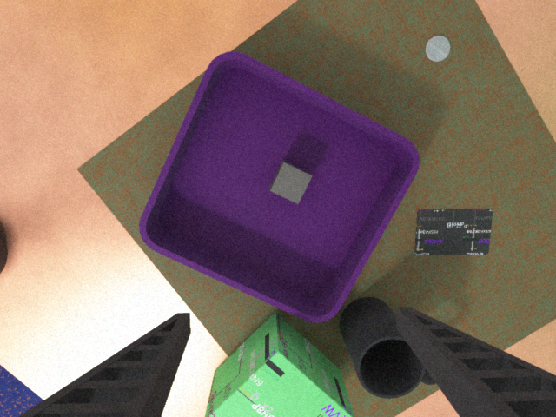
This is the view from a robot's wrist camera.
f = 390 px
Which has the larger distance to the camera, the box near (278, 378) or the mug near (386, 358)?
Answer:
The mug
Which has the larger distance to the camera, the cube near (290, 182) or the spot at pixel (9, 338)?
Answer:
The spot at pixel (9, 338)
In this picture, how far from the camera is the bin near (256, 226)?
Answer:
444 millimetres
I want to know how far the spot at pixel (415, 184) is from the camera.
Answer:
444 millimetres
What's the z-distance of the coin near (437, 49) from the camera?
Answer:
415 millimetres
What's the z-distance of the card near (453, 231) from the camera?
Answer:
455 millimetres
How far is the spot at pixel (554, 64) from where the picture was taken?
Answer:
426 millimetres
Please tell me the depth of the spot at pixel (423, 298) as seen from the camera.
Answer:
470 millimetres
